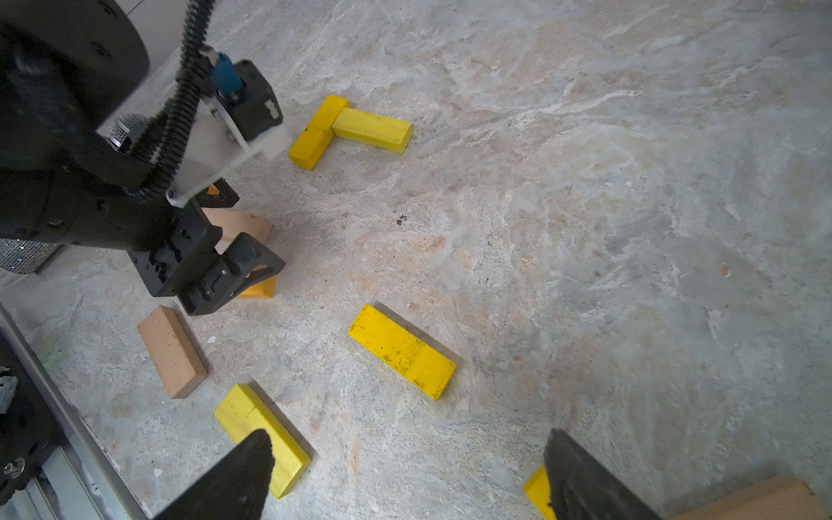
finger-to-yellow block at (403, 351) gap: 144 millimeters
